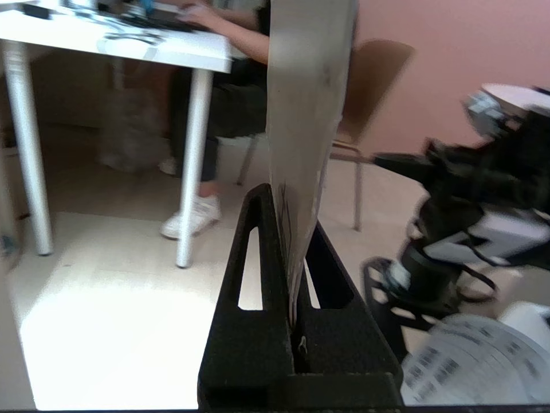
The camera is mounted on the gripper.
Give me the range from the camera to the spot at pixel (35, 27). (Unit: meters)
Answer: I'd estimate 0.830 m.
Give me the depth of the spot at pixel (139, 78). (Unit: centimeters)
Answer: Close to 187.5 cm.
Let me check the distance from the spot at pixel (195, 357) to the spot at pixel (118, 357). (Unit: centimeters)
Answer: approx 20.7 cm
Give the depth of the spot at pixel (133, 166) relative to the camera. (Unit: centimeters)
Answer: About 173.9 cm from the camera.
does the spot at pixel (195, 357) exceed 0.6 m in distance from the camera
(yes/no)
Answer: Yes
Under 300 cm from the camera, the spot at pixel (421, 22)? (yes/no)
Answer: Yes
